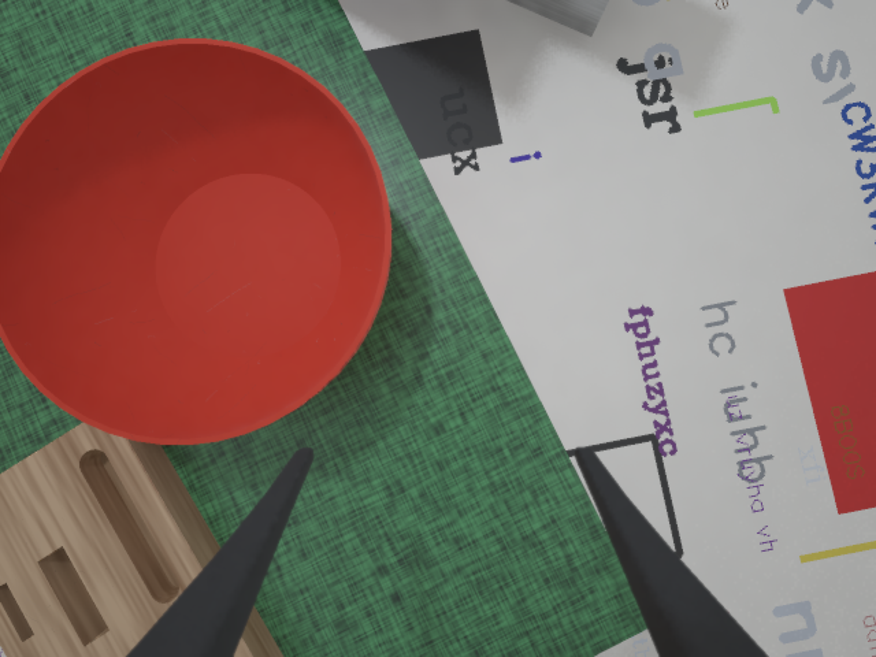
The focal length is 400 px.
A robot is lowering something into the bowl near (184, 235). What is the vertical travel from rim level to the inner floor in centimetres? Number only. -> 5
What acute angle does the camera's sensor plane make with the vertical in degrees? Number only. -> 87
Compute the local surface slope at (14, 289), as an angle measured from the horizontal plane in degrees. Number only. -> 80
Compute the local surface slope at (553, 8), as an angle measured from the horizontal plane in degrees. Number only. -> 90
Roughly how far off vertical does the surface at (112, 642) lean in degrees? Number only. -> 90
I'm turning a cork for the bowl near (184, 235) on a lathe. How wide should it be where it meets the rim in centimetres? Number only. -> 15
